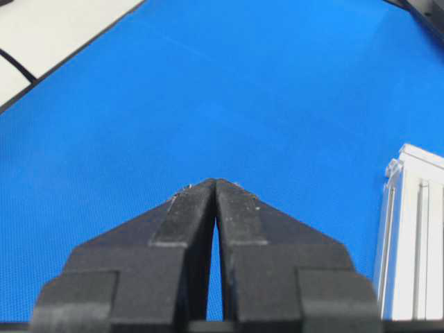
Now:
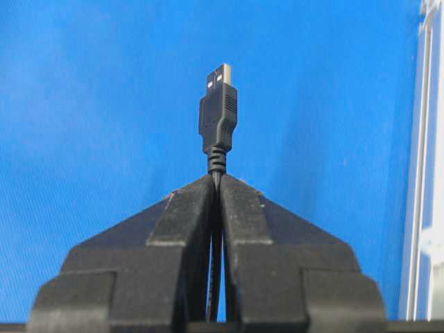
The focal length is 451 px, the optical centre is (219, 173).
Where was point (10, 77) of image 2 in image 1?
[45, 150]
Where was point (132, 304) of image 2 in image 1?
on the gripper
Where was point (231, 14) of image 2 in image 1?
[240, 144]
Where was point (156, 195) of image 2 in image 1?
hidden
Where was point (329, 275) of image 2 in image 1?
on the gripper
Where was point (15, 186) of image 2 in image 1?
[25, 238]
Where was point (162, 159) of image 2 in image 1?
hidden
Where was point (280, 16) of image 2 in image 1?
[279, 155]
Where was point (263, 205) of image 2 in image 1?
on the gripper
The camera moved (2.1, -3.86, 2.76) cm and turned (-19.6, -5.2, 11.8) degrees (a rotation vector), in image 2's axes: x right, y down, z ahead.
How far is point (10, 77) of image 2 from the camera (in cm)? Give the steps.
Same point in image 1: (45, 150)
Lens distortion: small
With the camera's turn undone = (45, 150) rotated by (19.6, 5.2, -11.8) degrees = (64, 25)
Disparity in x = 64 - 10 = 54 px
Pixels from centre = 64 - 219 = -155 px
Depth = (focal length × move right - pixels from centre × move ahead) / disparity = (451 × 2.1 - (-155) × 2.76) / 54 = (947.1 - (-427.8)) / 54 = 1374.9 / 54 = 25.5 cm
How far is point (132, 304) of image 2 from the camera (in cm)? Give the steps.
Same point in image 1: it moves with the camera, so can't triangulate
Depth ≈ 7.9 cm
